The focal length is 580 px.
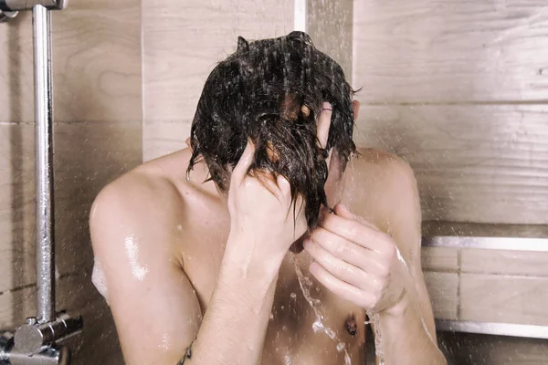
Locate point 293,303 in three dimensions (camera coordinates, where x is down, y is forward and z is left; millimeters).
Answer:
(247, 1187, -40)

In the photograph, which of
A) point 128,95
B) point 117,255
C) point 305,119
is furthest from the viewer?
point 128,95

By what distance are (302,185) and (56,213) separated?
2.28ft

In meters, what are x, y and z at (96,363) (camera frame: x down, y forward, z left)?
(0.45, 1.44, 0.44)

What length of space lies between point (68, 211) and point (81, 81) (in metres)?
0.30

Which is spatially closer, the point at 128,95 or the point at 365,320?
the point at 365,320

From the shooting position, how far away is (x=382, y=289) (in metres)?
0.87

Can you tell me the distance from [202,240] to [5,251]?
38 cm

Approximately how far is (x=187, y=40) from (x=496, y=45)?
0.87 metres

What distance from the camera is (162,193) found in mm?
1130

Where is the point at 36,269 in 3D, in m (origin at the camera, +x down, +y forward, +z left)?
(0.18, 1.18, 0.48)

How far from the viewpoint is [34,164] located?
1192 millimetres

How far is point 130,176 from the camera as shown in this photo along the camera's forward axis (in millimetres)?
1134

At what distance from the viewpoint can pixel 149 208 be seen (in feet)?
3.58

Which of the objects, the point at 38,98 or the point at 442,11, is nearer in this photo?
the point at 38,98

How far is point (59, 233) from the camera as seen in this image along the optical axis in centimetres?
130

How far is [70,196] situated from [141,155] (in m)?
0.35

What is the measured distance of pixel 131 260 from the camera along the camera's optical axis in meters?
1.04

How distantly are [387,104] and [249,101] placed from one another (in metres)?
0.89

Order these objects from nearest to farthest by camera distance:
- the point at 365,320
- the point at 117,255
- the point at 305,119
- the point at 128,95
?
the point at 305,119 < the point at 117,255 < the point at 365,320 < the point at 128,95

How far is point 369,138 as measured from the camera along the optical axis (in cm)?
168

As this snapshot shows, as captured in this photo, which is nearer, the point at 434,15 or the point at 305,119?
the point at 305,119

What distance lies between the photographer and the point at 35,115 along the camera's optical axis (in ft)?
3.60
